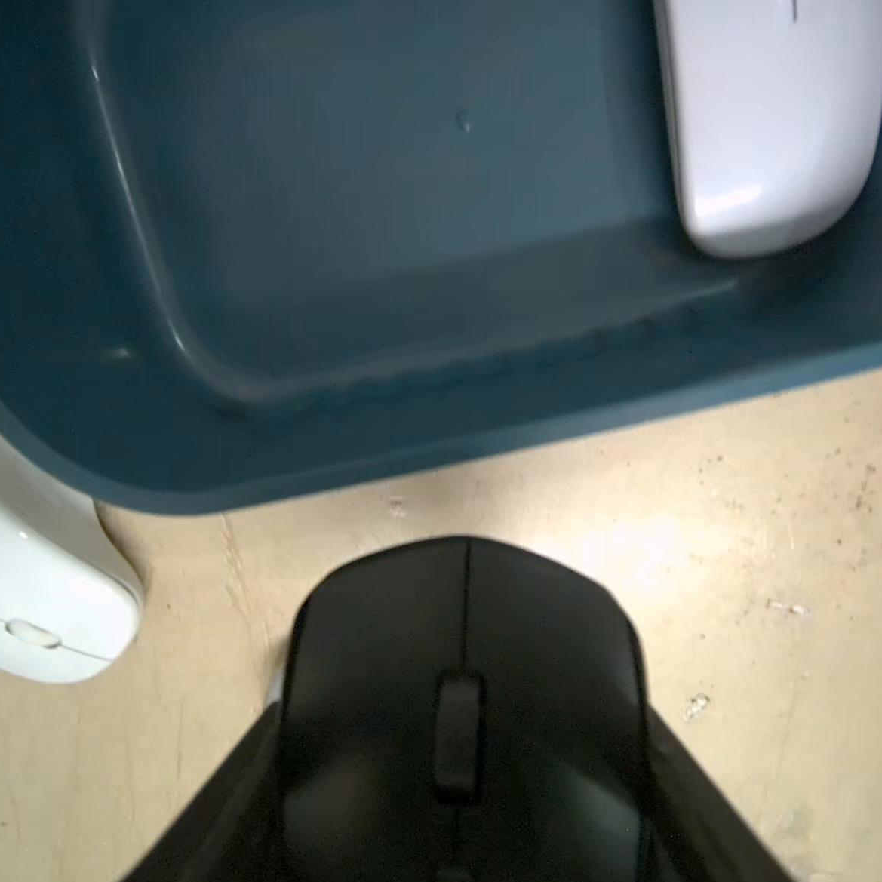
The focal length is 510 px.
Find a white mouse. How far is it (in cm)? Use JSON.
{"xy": [775, 70], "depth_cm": 12.4}
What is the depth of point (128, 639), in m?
0.173
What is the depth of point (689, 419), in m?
0.173
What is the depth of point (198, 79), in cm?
14.3
